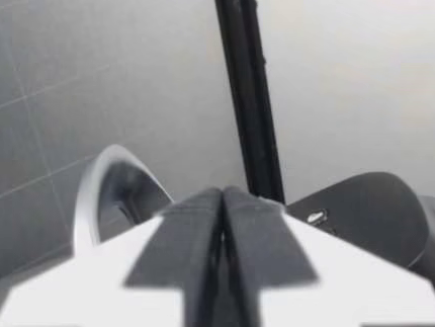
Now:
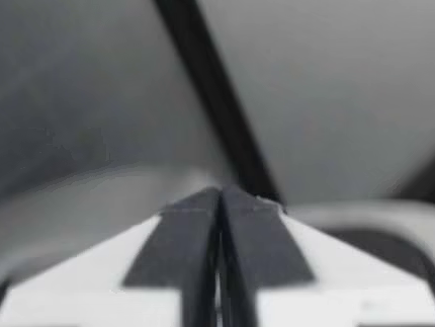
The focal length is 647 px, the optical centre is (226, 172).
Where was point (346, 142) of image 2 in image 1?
hidden
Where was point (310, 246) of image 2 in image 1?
on the gripper
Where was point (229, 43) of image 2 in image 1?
[284, 146]
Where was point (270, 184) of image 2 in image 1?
hidden
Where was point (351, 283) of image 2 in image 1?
on the gripper
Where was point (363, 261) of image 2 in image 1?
on the gripper
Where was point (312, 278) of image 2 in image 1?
on the gripper
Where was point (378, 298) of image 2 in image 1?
on the gripper
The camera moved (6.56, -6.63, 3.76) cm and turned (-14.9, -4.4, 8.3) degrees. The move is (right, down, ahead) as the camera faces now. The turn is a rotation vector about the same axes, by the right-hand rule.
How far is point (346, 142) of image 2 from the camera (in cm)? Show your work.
In image 1: hidden, so can't triangulate
Estimated depth ≈ 54.5 cm
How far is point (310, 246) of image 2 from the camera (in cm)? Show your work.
In image 1: it moves with the camera, so can't triangulate
Estimated depth ≈ 8.3 cm
